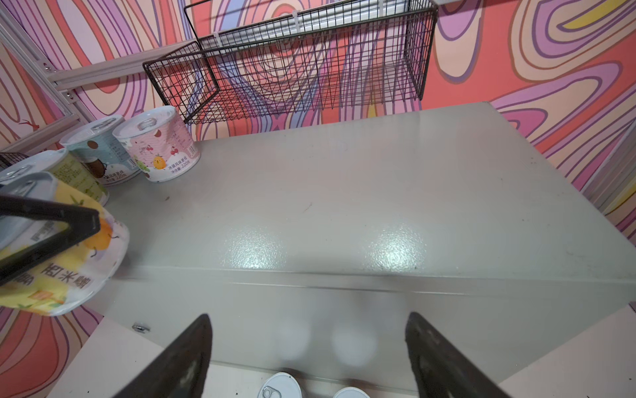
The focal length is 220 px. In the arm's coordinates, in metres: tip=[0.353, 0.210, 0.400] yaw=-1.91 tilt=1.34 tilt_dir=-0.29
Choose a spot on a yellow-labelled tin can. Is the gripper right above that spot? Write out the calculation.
Yellow-labelled tin can: pixel (79, 262)
Going straight down, the gripper lands at: (317, 356)
Error right in the image ≈ -0.152 m
Error up in the image ≈ 0.049 m
Image right, in the arm's axes = (cos(yaw), sin(yaw)) = (cos(-1.91), sin(-1.91)) = (-0.333, -0.943)
Image up, in the arm's axes = (-sin(yaw), cos(yaw)) = (0.943, -0.333)
Move = error right · image right + error up · image up = -0.152 · (-0.333, -0.943) + 0.049 · (0.943, -0.333) = (0.097, 0.127) m
Goal = tip + move = (0.353, 0.210) + (0.097, 0.127) = (0.450, 0.337) m
Distance to move = √(0.097² + 0.127²) = 0.160 m
Lined up (within 0.02 m)? 0.160 ≥ 0.02, so no
